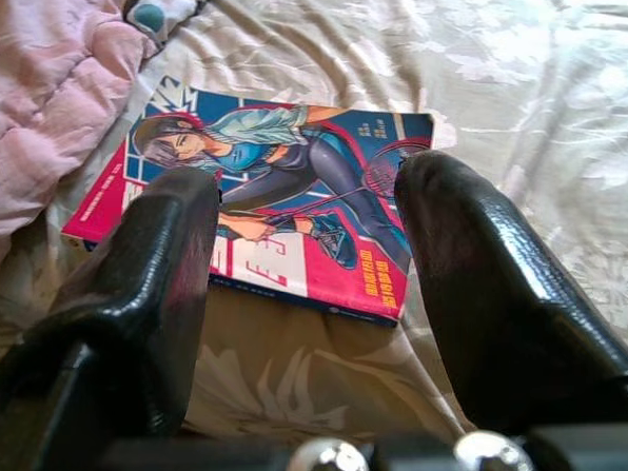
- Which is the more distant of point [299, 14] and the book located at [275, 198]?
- Point [299, 14]
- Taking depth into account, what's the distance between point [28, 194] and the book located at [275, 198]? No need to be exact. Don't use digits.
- One hundred fifty-four millimetres
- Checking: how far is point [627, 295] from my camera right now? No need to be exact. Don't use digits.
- Two hundred forty-nine millimetres
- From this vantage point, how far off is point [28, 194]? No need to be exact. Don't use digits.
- Two hundred fifty-eight millimetres
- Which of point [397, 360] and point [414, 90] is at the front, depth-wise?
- Point [397, 360]
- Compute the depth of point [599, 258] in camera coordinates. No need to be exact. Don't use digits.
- Two hundred sixty-three millimetres
